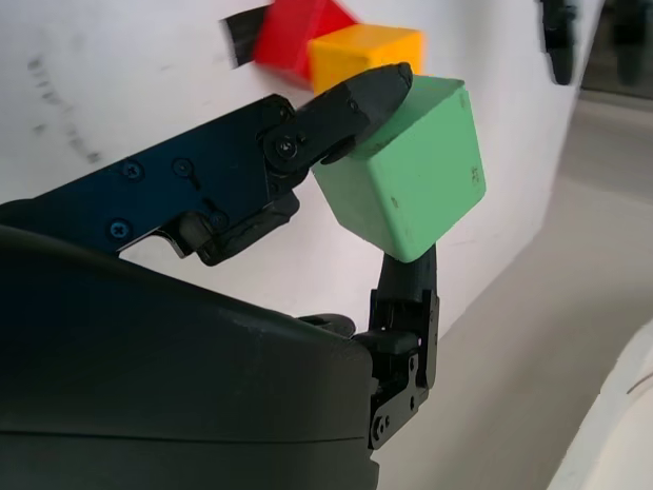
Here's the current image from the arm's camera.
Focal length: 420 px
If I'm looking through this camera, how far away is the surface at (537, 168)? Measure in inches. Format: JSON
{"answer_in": 30.0}
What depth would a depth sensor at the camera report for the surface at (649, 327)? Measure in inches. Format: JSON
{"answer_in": 32.9}
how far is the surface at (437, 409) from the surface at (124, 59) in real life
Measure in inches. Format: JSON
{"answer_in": 38.5}
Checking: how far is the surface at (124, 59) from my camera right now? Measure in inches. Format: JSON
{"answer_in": 8.8}
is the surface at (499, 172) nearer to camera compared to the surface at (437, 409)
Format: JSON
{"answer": true}
